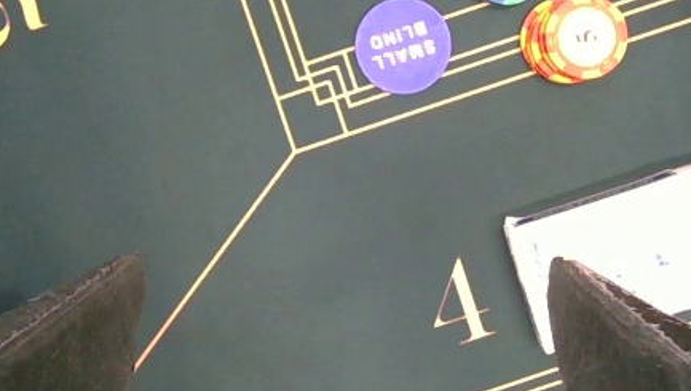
Input: What's the depth to the point at column 549, row 161 (inches)? Roughly is fine. Number only.
Output: 14
Input: Is the point at column 125, row 63 less than 5.7 inches from the camera?
Output: No.
Input: Report the point-to-point distance between the point at column 612, row 110 and the point at column 125, row 63. Measure in inches. Roughly is fine. Number only.
Output: 10
Input: How much distance lies between the point at column 537, row 181 and the point at column 645, row 224, point to point (inches)? Roughly is fine. Number only.
Output: 2
Input: How far into the scene is the point at column 612, row 110, counting from the camera (inches)? Roughly is fine. Number only.
Output: 13
Input: how about the point at column 426, row 361, is it farther than 6 inches from the camera
Output: Yes.
Input: 26 inches — is the point at column 240, row 375 closer than that to the camera?
Output: Yes.
